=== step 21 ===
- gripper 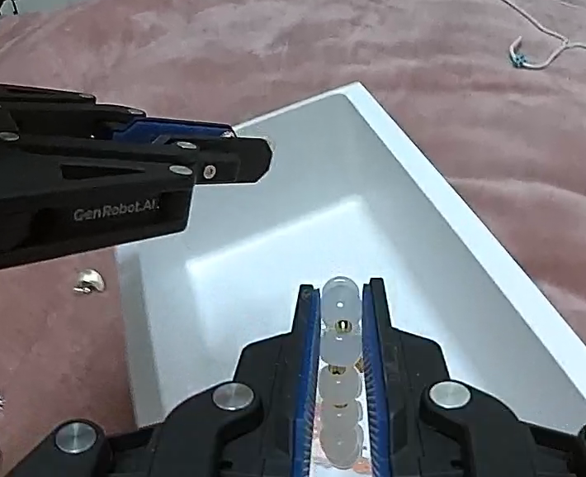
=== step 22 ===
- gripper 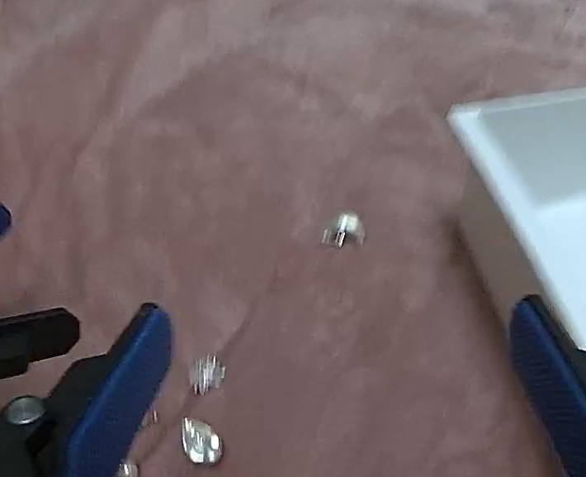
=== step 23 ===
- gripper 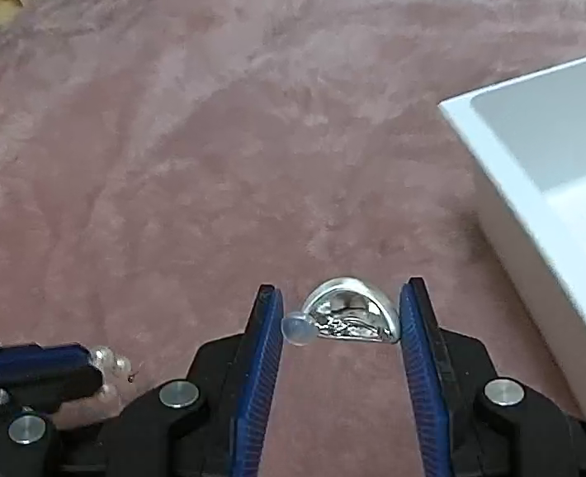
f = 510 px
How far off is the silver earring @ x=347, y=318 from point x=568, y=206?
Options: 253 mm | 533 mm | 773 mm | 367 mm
253 mm
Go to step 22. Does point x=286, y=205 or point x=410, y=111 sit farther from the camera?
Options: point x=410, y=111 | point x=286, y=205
point x=410, y=111
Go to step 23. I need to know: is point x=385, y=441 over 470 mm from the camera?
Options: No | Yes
No
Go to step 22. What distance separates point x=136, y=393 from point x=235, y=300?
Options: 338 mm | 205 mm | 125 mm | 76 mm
205 mm
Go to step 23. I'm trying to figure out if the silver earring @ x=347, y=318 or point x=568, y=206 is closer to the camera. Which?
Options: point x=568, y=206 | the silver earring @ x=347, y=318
the silver earring @ x=347, y=318
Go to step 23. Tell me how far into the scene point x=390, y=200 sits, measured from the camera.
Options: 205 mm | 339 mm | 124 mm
339 mm
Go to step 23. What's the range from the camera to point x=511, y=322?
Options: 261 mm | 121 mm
261 mm
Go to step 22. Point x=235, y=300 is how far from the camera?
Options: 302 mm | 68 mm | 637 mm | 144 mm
302 mm
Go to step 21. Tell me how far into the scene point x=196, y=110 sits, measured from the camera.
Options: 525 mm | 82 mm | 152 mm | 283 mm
525 mm
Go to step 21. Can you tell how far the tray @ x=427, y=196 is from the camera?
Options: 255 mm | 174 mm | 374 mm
255 mm
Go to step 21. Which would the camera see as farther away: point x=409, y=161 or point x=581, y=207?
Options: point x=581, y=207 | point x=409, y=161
point x=581, y=207
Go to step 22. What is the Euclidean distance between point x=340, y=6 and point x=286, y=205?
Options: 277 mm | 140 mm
277 mm
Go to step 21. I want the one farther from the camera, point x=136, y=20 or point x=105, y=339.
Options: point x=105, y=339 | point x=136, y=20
point x=136, y=20
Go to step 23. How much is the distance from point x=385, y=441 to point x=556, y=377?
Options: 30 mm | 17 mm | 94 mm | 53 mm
94 mm
